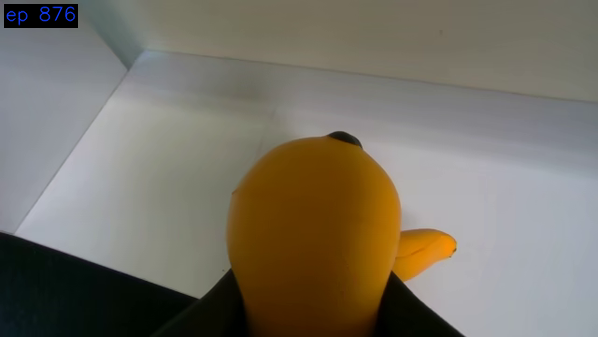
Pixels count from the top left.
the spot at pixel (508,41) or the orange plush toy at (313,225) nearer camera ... orange plush toy at (313,225)
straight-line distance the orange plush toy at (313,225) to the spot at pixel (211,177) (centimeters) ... 16.4
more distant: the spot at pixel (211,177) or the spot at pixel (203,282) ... spot at pixel (211,177)
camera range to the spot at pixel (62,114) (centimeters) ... 24.3
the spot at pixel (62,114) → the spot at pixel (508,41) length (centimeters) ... 32.8
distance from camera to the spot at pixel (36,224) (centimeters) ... 22.6
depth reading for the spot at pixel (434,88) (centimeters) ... 23.2
